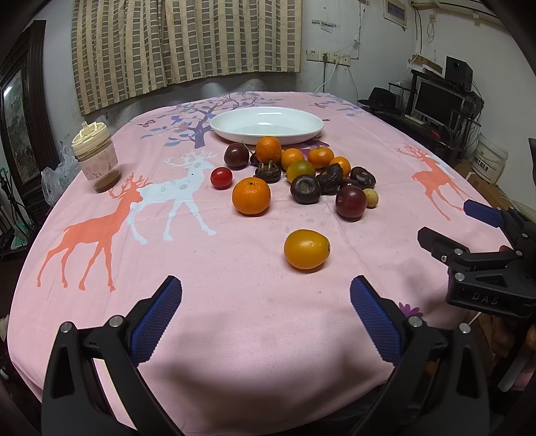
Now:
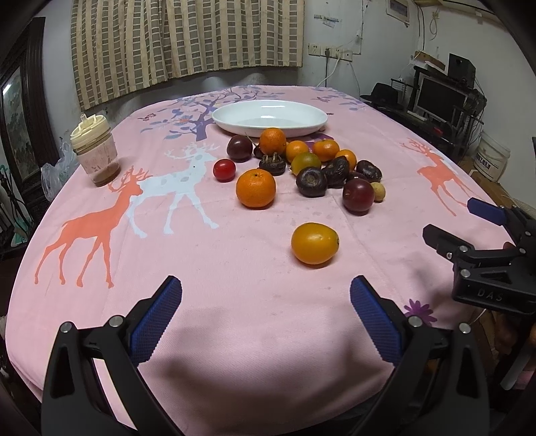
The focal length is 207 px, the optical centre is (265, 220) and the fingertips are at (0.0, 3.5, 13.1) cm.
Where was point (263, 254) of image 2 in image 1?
[258, 260]
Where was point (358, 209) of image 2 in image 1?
[350, 215]
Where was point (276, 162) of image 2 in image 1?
[271, 170]
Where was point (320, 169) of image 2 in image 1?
[314, 176]
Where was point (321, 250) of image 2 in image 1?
[313, 256]
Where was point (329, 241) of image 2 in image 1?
[320, 247]
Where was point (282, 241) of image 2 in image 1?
[276, 247]
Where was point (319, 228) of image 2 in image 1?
[311, 235]
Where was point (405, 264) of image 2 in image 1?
[396, 269]
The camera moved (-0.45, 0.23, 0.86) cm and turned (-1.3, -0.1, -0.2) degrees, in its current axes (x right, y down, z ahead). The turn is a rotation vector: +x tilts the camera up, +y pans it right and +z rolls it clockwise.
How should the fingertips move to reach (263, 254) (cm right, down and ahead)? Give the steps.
In image 1: (258, 260)
Lens distortion: small
Without the rotation = (258, 260) rotated by (1.3, 0.1, 0.2) degrees = (258, 255)
Shift in x = 258 - 263 = -5 px, too small to triangulate
Depth ~ 18.7 cm
Right of the camera = (x - centre x) * depth / focal length = (263 - 265) * 18.7 / 207 = -0.2 cm
Down from the camera = (y - centre y) * depth / focal length = (254 - 220) * 18.7 / 207 = 3.1 cm
From the fingertips = (right, down, depth) - fingertips = (-0.2, 3.1, 18.7) - (0.0, 3.5, 13.1) = (-0.2, -0.4, 5.6) cm
Between the fingers? no
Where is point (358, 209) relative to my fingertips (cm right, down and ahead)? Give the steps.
In image 1: (350, 215)
Lens distortion: small
Without the rotation = (350, 215) rotated by (1.3, 0.1, 0.2) degrees = (351, 211)
Shift in x = 351 - 358 = -7 px, too small to triangulate
Depth ~ 21.3 cm
Right of the camera ~ 10.3 cm
Down from the camera ~ -1.3 cm
From the fingertips = (right, down, depth) - fingertips = (10.3, -1.3, 21.3) - (0.0, 3.5, 13.1) = (10.3, -4.8, 8.2) cm
Between the fingers? no
